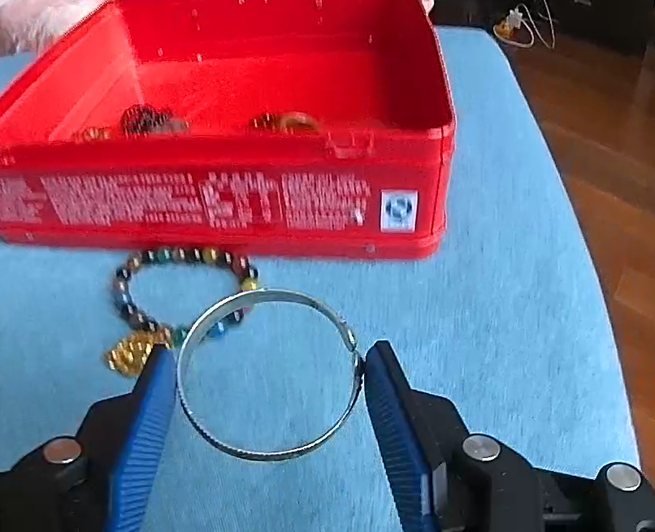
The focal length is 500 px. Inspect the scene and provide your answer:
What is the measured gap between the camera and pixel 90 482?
2.68 inches

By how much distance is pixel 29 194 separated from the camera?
210 mm

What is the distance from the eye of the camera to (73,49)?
0.296 m

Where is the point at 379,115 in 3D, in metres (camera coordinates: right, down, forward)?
(0.035, -0.095, 0.309)

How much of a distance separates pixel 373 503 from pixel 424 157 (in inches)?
4.90

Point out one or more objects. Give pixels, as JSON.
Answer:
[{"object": "silver bangle", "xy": [271, 376]}]

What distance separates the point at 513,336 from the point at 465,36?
326 mm

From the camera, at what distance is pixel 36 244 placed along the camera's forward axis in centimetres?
23.7

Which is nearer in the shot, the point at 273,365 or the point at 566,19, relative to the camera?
the point at 273,365

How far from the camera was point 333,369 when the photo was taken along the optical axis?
0.621 ft

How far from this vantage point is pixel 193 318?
0.678ft

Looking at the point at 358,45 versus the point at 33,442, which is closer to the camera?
the point at 33,442

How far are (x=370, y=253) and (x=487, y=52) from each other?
269mm

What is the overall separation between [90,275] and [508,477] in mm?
213

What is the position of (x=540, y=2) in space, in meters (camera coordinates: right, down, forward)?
(0.848, -0.982, 1.601)

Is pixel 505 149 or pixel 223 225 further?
pixel 505 149

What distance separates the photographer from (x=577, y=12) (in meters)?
1.548

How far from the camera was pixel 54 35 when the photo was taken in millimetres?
674
